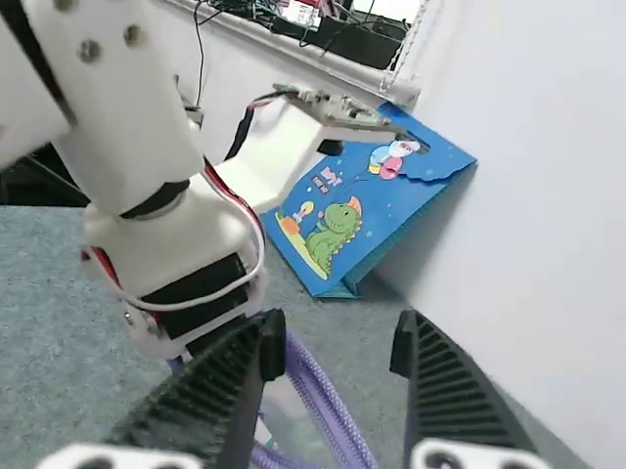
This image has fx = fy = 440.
- How far away from the viewer does the surface at (499, 350) sit? Measure in m.
- 0.514 m.
- Let me check the distance from the surface at (510, 142) to the surface at (14, 410). Measure in m.
- 0.528 m.
- Which one is more in the foreground, the surface at (186, 62) or the surface at (14, 410)?
- The surface at (14, 410).
